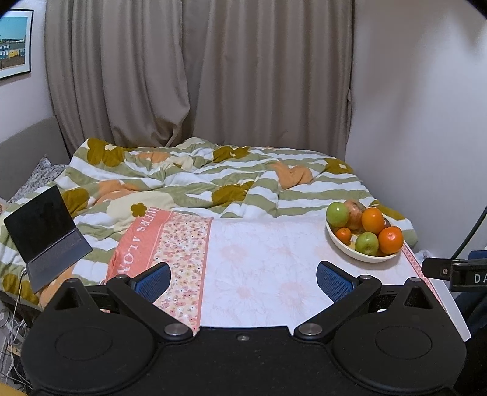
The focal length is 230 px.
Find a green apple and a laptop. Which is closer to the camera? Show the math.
Green apple: pixel (337, 212), depth ≈ 45.7 cm
Laptop: pixel (49, 244), depth ≈ 66.2 cm
Compare the depths: 45.7 < 66.2
Answer: green apple
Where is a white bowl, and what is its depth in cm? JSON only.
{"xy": [359, 256], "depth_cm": 40.3}
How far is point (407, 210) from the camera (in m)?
0.92
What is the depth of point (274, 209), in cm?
89.2
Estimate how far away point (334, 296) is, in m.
0.11
